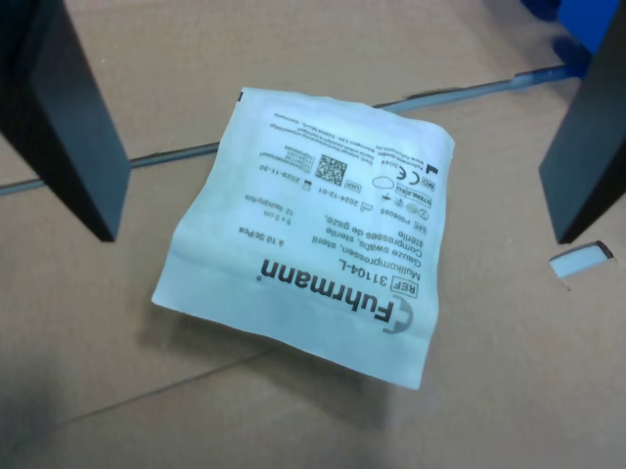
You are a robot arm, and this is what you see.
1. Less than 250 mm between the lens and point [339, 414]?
yes
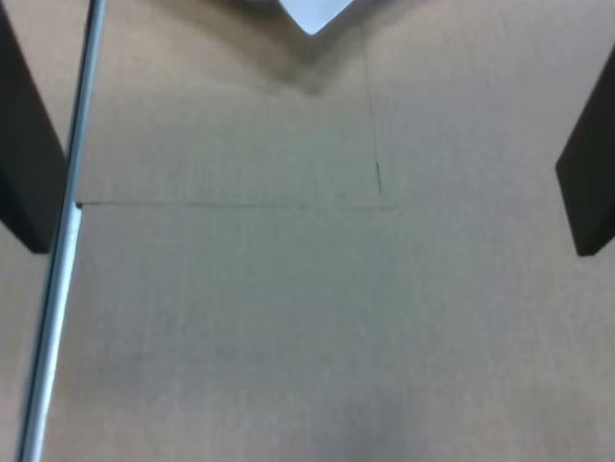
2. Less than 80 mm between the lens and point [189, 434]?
no
